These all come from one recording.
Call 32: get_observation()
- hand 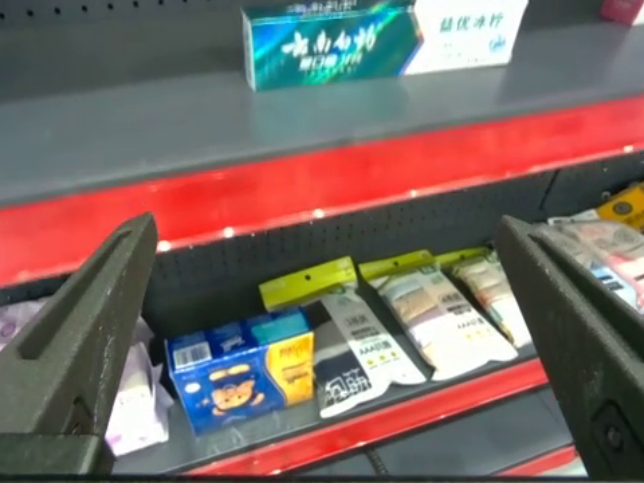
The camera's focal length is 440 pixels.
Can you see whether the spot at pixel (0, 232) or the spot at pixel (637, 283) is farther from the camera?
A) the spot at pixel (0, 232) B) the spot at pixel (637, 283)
B
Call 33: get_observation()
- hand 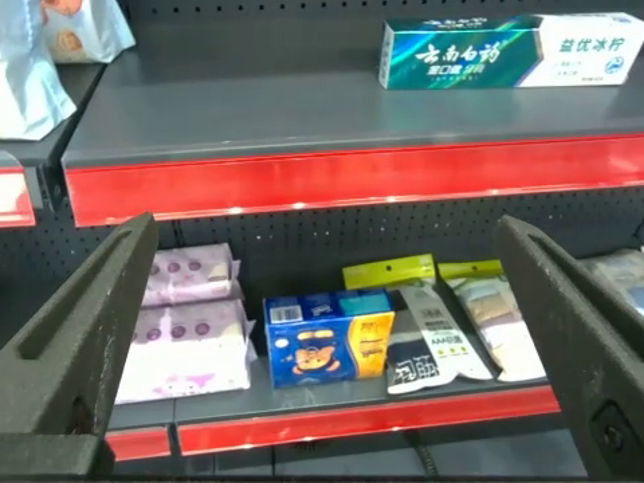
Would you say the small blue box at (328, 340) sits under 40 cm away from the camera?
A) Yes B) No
B
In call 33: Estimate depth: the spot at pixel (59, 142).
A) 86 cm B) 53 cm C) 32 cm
C
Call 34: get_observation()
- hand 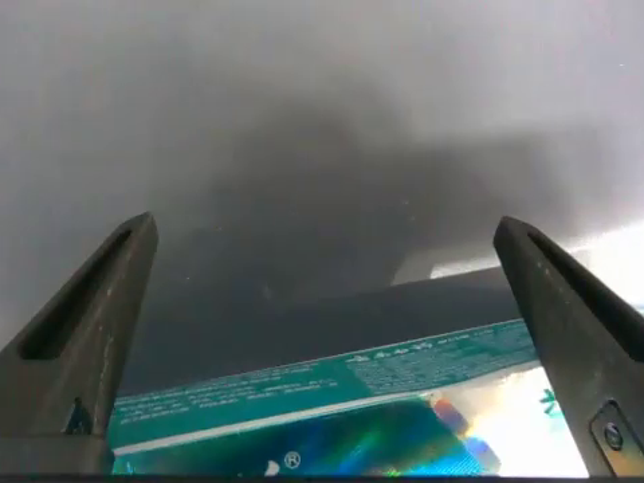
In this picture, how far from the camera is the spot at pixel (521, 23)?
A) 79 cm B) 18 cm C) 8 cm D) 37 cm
B
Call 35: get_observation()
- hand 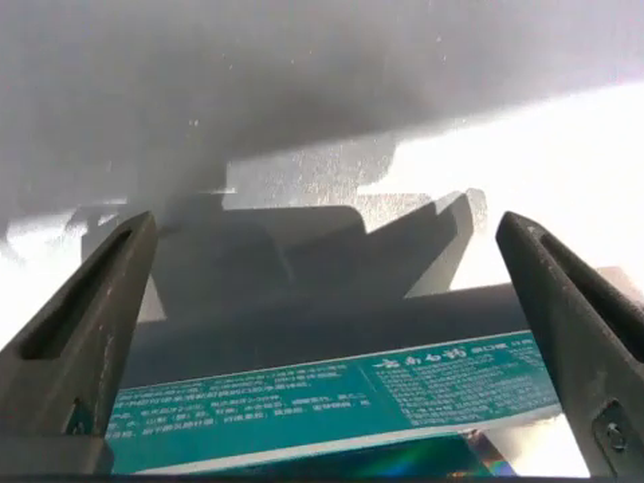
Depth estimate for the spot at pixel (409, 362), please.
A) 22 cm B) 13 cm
B
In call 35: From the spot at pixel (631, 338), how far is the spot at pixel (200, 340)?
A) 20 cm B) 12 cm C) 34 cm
B
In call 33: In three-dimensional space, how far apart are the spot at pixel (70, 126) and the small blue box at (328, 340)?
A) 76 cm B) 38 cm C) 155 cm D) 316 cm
B
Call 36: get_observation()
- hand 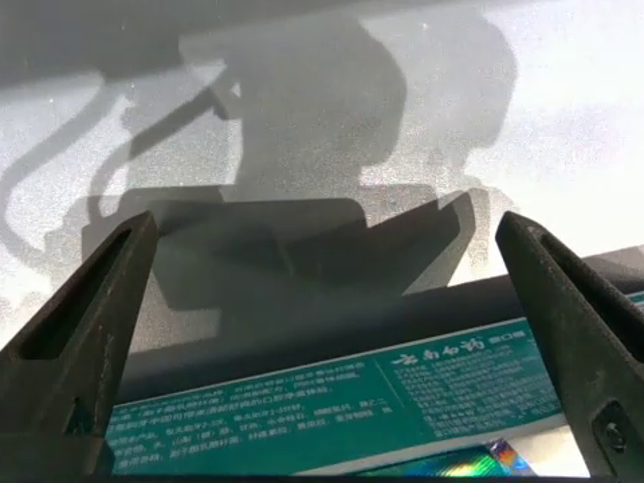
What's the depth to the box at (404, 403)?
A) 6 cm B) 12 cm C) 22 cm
B
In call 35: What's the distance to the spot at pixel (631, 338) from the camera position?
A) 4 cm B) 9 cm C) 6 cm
B
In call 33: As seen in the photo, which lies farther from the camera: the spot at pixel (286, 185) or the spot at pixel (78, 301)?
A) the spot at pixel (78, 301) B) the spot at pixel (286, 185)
B
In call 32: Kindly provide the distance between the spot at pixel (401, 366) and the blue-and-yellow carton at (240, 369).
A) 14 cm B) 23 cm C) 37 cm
B
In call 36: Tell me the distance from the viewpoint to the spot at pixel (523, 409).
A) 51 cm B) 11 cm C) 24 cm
B
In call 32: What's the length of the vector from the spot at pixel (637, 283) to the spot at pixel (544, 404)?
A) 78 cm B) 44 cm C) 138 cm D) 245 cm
B
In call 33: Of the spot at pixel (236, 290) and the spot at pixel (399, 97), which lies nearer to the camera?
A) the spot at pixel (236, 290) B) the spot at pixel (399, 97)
B
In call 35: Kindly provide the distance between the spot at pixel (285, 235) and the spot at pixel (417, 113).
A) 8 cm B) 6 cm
B
